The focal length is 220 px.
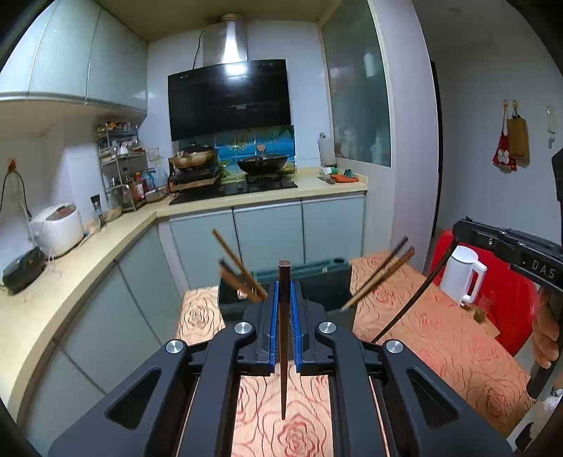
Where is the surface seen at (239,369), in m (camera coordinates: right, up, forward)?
(-0.015, -0.049, 0.065)

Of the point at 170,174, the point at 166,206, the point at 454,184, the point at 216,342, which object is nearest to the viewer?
the point at 216,342

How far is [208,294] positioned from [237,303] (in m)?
0.31

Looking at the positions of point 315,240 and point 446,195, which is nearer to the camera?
point 315,240

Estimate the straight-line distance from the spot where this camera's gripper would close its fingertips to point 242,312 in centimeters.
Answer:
18.0

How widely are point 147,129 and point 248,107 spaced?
2.670 feet

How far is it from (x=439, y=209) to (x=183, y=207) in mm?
2495

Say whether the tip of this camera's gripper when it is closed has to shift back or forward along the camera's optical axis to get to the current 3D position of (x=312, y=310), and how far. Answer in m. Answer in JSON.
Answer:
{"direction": "back", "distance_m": 0.037}

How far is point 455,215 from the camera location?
1.74 m

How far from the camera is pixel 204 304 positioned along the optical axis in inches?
20.39

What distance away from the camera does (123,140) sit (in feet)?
3.55

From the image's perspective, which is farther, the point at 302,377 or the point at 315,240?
the point at 315,240

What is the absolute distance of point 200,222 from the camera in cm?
110.9

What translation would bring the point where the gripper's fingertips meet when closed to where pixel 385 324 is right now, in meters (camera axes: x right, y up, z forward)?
(0.224, -0.161, 0.268)

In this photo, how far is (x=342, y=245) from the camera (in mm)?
1294

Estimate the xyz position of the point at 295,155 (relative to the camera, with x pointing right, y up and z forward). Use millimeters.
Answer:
(107, 596, 1586)

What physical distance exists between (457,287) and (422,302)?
1.306 ft

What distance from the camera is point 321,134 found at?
1520 millimetres

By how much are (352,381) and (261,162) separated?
121.1cm

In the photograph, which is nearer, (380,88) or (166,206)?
(380,88)

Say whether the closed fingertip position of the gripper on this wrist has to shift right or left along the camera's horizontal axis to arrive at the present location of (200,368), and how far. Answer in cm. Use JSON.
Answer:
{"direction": "left", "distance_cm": 2.9}

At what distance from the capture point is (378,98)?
33.30 inches

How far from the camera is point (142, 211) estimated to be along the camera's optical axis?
1076 millimetres

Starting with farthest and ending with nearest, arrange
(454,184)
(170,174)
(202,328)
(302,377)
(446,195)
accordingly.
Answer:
(446,195)
(454,184)
(170,174)
(202,328)
(302,377)

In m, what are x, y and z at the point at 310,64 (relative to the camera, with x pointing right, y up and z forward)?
(0.230, 1.323, 1.305)

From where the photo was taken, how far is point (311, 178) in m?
1.40

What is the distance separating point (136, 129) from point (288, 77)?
4.020 ft
